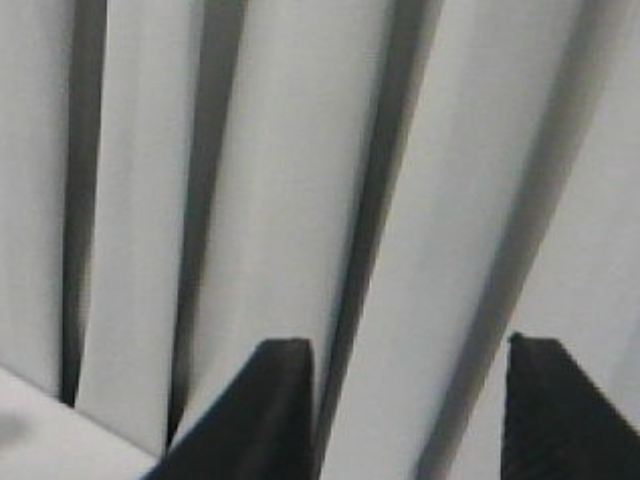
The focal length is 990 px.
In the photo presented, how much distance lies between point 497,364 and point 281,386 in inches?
19.79

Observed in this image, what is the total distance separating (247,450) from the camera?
88 mm

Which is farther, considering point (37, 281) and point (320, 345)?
point (37, 281)

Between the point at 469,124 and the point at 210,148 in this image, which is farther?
the point at 210,148

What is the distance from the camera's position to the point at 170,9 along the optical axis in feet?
1.964

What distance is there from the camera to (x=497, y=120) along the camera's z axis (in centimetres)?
53.1

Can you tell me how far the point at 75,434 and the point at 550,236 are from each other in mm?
431

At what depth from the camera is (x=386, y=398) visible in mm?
631

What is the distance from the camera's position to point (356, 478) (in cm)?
68.1

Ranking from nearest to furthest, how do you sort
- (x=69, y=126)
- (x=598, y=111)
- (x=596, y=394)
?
(x=596, y=394) < (x=598, y=111) < (x=69, y=126)

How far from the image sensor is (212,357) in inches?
28.75

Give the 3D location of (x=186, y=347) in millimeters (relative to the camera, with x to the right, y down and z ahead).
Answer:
(-98, 79, 759)

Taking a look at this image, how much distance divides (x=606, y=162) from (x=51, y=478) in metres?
0.474

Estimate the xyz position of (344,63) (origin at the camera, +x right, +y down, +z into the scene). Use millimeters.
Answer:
(14, -101, 561)

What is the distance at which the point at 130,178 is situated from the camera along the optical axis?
670 millimetres

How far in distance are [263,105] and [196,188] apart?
0.367ft

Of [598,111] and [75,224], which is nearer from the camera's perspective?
[598,111]

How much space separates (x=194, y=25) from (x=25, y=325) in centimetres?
32.3

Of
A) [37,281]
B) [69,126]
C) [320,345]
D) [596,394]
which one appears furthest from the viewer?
[37,281]

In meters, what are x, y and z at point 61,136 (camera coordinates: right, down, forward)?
(-0.181, -0.074, 0.719)

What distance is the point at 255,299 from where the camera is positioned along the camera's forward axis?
2.155 ft

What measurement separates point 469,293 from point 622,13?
186 mm

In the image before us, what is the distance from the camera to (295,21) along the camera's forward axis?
1.811 ft
